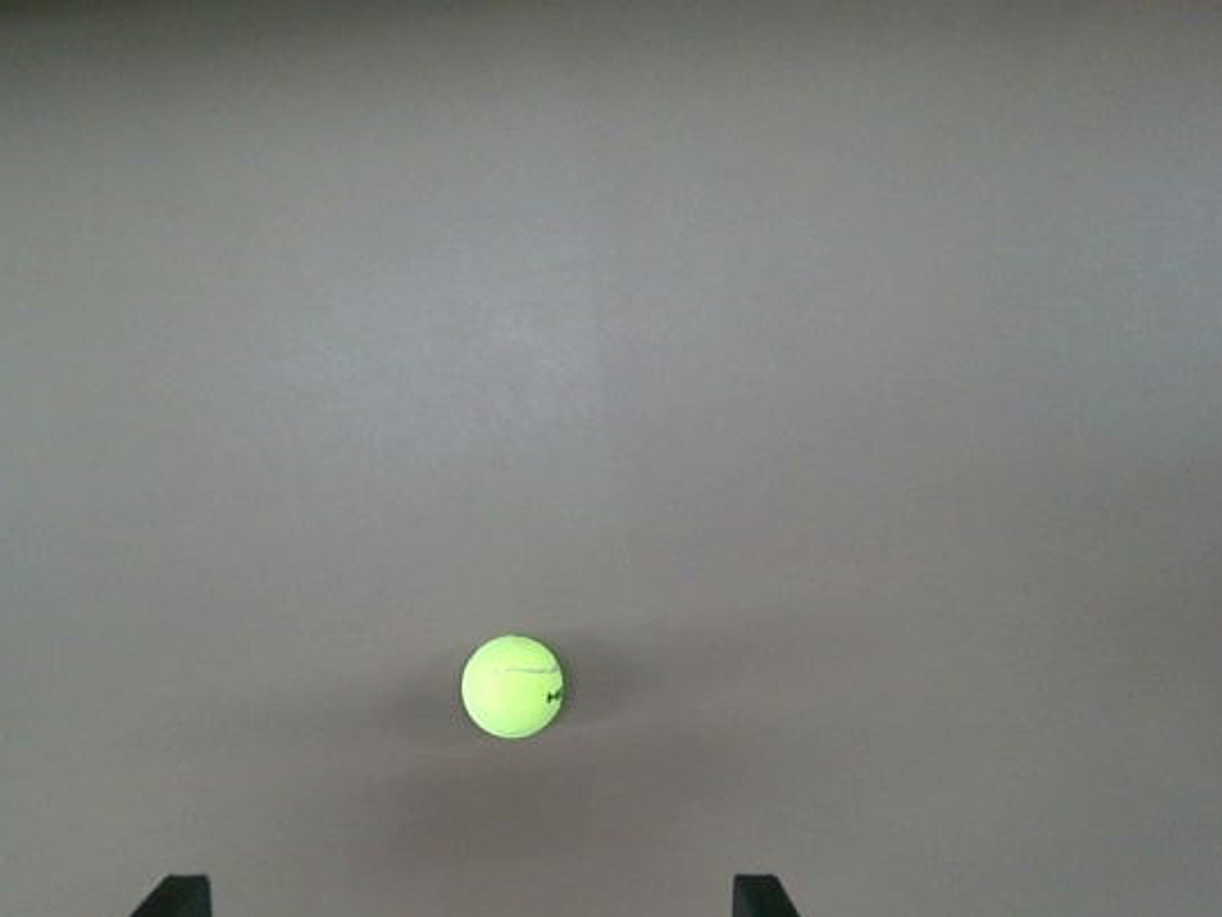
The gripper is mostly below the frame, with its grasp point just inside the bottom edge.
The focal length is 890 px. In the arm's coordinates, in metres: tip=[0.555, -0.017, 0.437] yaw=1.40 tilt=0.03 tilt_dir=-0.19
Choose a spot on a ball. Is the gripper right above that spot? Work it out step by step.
Ball: at (510, 676)
Where the gripper would land: (516, 568)
Offset right in the picture ~ -0.004 m
Offset up in the picture ~ -0.061 m
Picture right, in the arm's axes = (cos(yaw), sin(yaw)) = (cos(1.40), sin(1.40)) = (0.170, 0.985)
Picture up, in the arm's axes = (-sin(yaw), cos(yaw)) = (-0.985, 0.170)
Move = offset right * picture right + offset up * picture up = -0.004 * (0.170, 0.985) + (-0.061) * (-0.985, 0.170) = (0.059, -0.014) m
Target = tip + move = (0.555, -0.017) + (0.059, -0.014) = (0.614, -0.031) m
Distance to move = sqrt(0.059**2 + (-0.014)**2) = 0.061 m
Lined up (within 0.02 m)? 0.061 >= 0.02, so no
